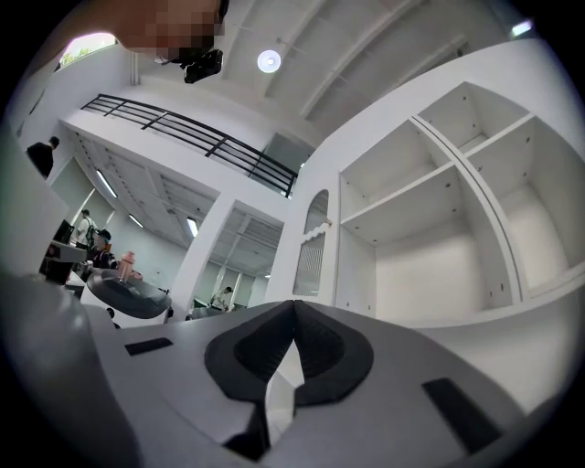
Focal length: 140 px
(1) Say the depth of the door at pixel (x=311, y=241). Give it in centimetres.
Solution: approximately 61 cm
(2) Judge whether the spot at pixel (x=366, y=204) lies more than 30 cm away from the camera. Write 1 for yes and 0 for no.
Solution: 1
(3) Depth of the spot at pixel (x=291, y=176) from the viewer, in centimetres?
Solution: approximately 274 cm
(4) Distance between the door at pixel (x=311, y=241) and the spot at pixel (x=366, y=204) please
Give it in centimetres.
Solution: approximately 38 cm
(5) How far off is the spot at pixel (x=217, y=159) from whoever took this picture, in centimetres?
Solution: approximately 206 cm
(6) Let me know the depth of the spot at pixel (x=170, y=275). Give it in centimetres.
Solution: approximately 482 cm
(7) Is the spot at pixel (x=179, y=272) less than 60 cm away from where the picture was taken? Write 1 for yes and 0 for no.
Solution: 0
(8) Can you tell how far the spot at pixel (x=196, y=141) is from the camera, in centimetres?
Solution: approximately 193 cm
